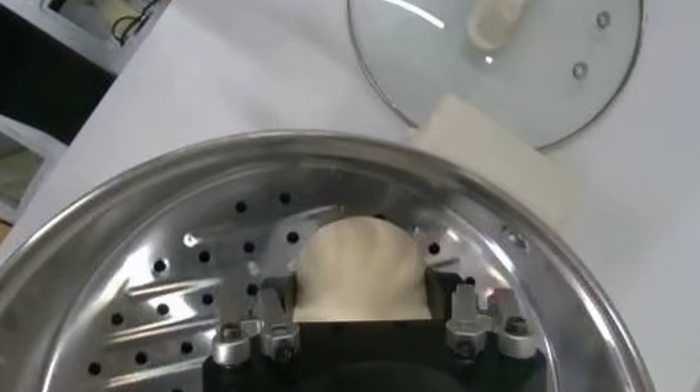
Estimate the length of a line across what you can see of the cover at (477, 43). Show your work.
Physical size ≈ 27.7 cm
Endpoints: (353, 43), (639, 43)
Size in pixels = 639 - 353 = 286 px
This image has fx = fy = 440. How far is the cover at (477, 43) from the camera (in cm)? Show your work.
Depth = focal length * physical size / size in pixels = 440 * 27.7 / 286 = 42.6 cm
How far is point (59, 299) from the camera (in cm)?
21.0
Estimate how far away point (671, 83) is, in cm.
42.0
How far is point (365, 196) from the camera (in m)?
0.235
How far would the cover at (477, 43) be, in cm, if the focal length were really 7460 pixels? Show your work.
Depth = focal length * physical size / size in pixels = 7460 * 27.7 / 286 = 722.5 cm
